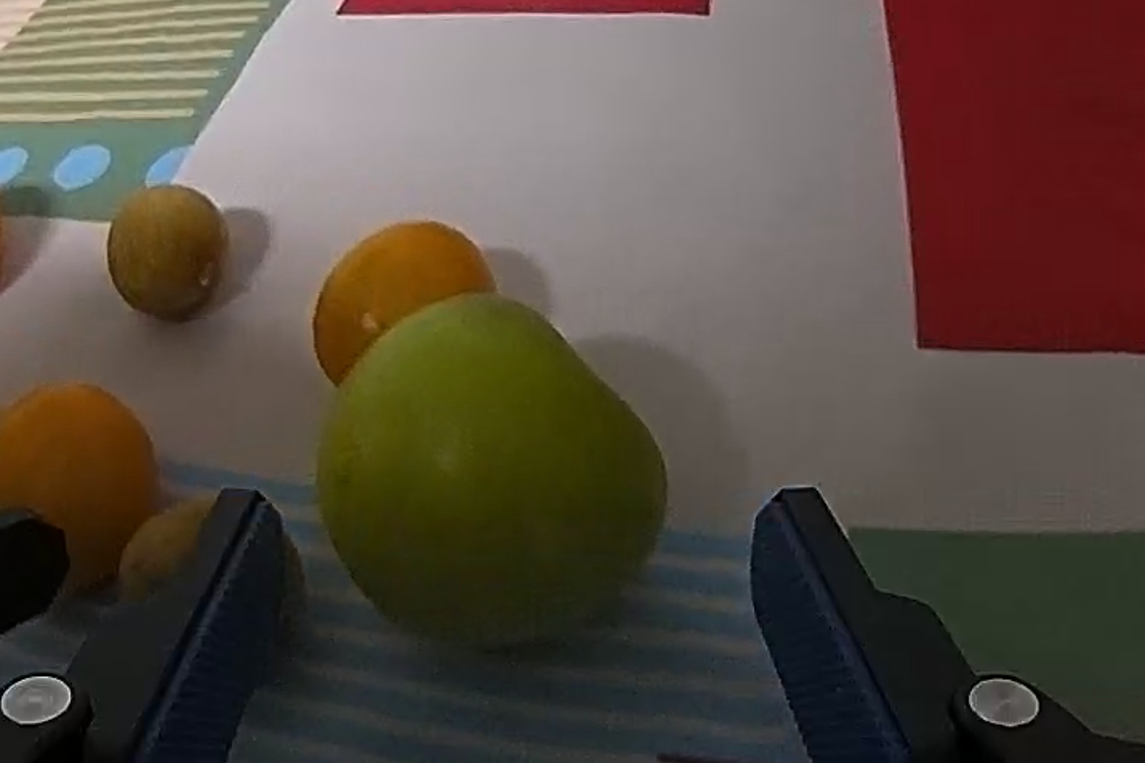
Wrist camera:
### need width of the big green pear-shaped fruit at (489, 486)
Give it in centimetres.
4.7 centimeters

### Where along the depth axis is the big green pear-shaped fruit at (489, 486), counting from the camera in centimetres?
11.8 centimeters

### Estimate the camera's range to the large orange at (401, 270). Give it in centimetres.
16.6 centimeters

